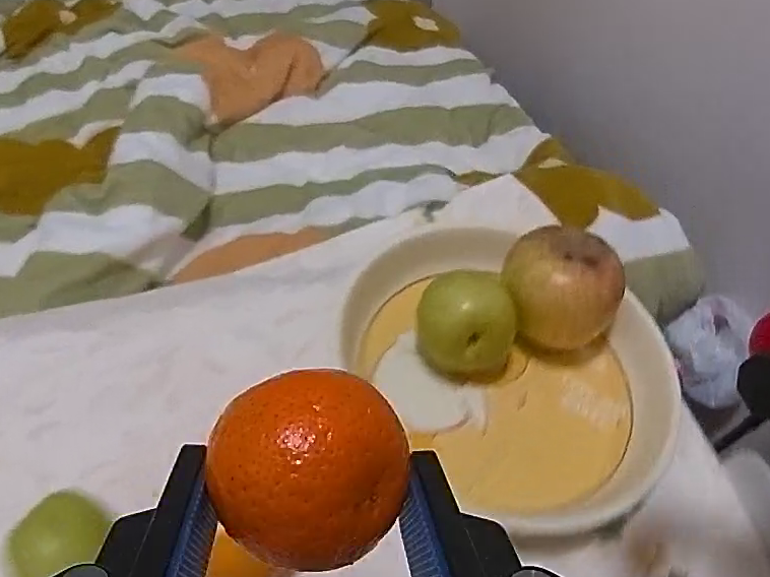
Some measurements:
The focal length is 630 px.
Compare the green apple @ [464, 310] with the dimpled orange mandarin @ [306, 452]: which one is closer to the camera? dimpled orange mandarin
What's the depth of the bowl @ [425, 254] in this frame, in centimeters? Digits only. 37.2
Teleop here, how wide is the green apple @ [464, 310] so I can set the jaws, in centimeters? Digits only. 5.2
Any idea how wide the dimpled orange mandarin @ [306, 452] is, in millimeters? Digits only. 35
